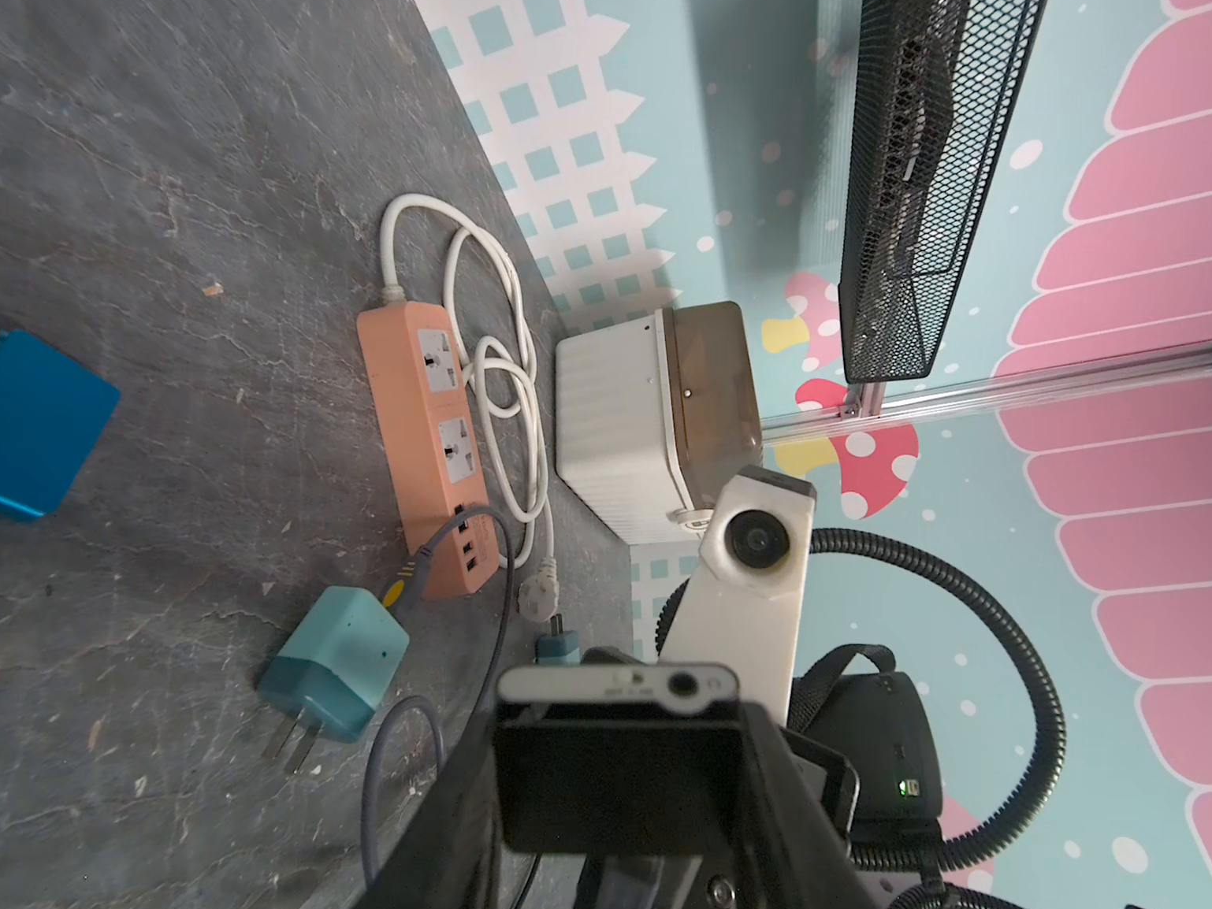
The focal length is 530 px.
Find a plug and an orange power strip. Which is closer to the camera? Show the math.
Plug: at (327, 679), depth ≈ 20.0 cm
Orange power strip: at (406, 331), depth ≈ 27.9 cm
Comparison: 20.0 < 27.9
Closer: plug
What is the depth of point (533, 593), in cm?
42.5
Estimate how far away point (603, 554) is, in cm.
70.8
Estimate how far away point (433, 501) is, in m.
0.29
